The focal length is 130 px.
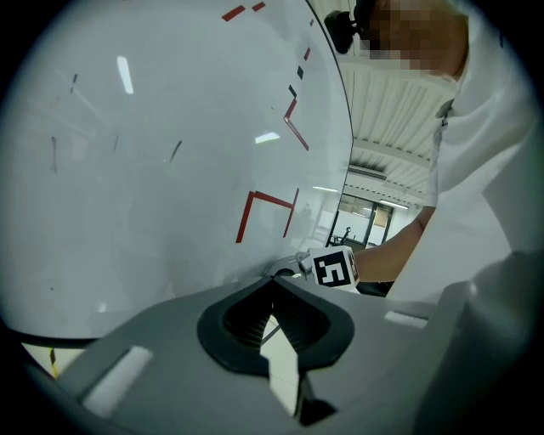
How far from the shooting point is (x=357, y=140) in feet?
6.833

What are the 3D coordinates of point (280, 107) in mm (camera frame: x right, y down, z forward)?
(13, -182, 177)

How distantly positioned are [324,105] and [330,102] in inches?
2.85

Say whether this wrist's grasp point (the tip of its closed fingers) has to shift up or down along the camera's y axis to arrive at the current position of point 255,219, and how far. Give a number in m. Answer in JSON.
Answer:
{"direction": "up", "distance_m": 0.047}

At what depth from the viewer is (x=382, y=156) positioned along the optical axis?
217.3 centimetres

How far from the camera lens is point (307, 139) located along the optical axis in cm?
26.9

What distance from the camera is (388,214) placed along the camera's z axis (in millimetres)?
3950

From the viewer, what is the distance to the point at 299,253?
24.2 cm

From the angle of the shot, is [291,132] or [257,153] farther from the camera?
[291,132]

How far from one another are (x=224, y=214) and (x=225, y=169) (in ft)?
0.184

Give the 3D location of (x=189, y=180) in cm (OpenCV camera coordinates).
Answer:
(-8.4, -3.5, 11.2)

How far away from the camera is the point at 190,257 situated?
13.3 centimetres

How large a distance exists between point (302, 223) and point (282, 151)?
22.1cm

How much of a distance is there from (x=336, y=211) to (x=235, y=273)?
2.583 feet

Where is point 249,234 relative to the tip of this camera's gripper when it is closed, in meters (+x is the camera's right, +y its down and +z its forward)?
(-0.047, -0.022, 0.096)

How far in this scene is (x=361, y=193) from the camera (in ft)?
13.713

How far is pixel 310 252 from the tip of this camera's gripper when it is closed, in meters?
0.119

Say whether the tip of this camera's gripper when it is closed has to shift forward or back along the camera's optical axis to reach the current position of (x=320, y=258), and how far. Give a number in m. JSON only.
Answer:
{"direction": "forward", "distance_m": 0.090}

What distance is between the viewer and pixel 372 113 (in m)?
1.333

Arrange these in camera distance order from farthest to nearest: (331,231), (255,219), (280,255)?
(331,231)
(280,255)
(255,219)

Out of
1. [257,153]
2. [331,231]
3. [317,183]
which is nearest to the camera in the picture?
[257,153]

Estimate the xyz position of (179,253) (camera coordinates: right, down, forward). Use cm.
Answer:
(-10.4, 4.2, 12.1)

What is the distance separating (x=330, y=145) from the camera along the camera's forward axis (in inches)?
15.83

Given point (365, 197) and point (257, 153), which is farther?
point (365, 197)

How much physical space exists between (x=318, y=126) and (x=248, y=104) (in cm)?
24.4

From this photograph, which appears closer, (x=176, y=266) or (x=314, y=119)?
(x=176, y=266)

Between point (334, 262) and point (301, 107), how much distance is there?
0.305 metres
